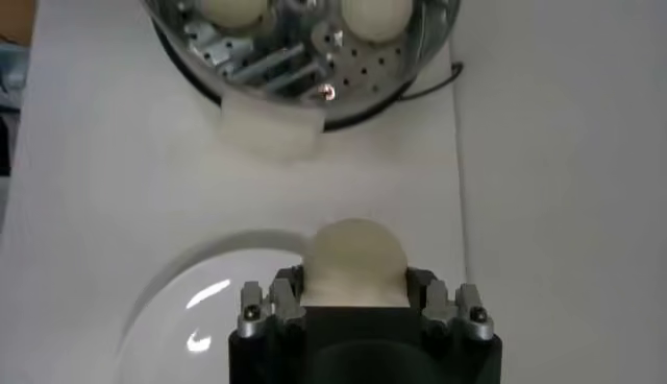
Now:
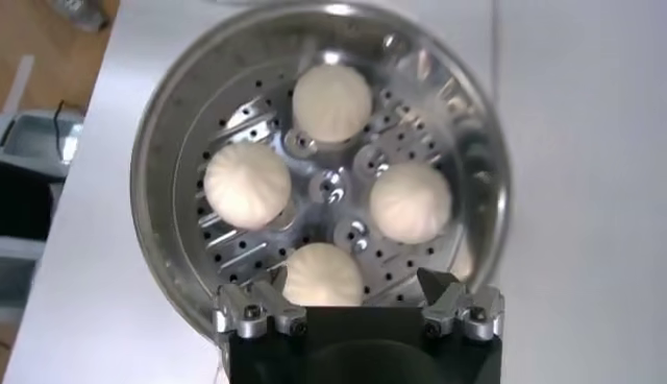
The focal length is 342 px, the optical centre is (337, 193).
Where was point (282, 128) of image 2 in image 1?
out of view
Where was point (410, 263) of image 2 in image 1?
[381, 60]
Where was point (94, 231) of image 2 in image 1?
[71, 92]
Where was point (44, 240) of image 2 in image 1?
[4, 179]
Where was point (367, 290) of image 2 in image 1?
[347, 83]
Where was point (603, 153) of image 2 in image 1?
out of view
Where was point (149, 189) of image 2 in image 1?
out of view
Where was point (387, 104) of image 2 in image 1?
out of view
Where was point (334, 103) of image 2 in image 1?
out of view
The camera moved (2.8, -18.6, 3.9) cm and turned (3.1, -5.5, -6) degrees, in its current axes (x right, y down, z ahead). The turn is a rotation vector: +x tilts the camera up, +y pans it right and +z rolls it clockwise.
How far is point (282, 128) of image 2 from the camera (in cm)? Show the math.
Same point in image 1: out of view, so can't triangulate
Depth ≈ 34.4 cm
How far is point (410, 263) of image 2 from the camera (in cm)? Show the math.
Same point in image 1: (381, 60)
Lens distortion: small
With the camera's turn undone = (381, 60) rotated by (-3.1, 5.5, 6) degrees = (426, 86)
Parallax in y = 86 - 263 = -177 px
Pixels from centre = 86 - 193 = -107 px
Depth = (focal length · move down - pixels from centre · move ahead) / parallax = (342 · (-18.6) - (-107) · 3.9) / (-177) = (-6361.2 - (-417.3)) / (-177) = -5943.9 / (-177) = 33.6 cm
